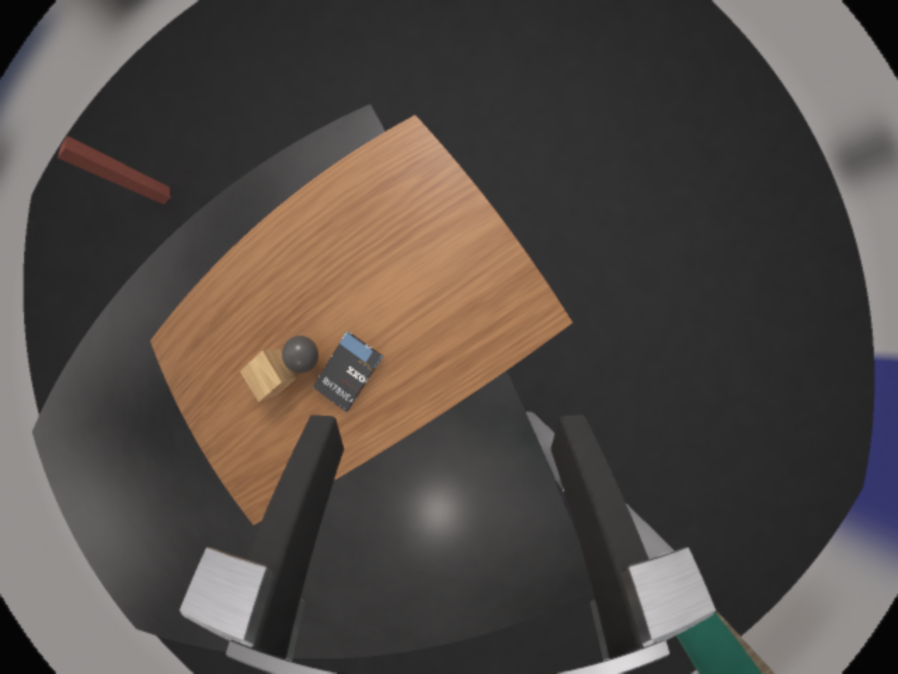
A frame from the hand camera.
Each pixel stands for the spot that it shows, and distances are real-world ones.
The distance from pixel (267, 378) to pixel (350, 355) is 9.6 cm.
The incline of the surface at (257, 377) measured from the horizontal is 0°.
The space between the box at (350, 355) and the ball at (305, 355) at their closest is 1.0 cm.
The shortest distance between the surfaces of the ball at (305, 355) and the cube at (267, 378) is 0.7 cm.
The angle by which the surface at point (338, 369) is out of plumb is 90°.
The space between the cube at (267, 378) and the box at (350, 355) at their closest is 2.5 cm.
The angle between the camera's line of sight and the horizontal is 89°.
